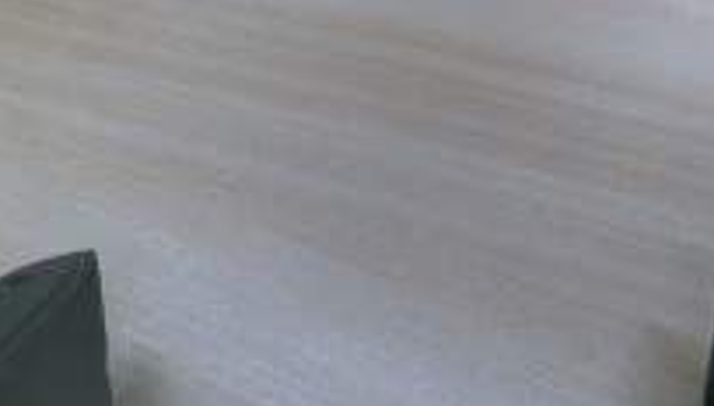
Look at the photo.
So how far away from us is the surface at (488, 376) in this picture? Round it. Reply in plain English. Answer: The distance between the lens and the surface at (488, 376) is 4 in.
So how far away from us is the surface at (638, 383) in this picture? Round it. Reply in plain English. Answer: The distance between the lens and the surface at (638, 383) is 4 in.
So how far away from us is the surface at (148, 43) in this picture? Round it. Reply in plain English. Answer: The distance between the lens and the surface at (148, 43) is 6 in.
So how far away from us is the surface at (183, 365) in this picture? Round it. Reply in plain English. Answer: The distance between the lens and the surface at (183, 365) is 4 in.
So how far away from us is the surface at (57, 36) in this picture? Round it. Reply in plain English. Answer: The distance between the lens and the surface at (57, 36) is 6 in.
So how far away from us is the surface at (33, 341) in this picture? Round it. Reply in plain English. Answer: The distance between the lens and the surface at (33, 341) is 3 in.
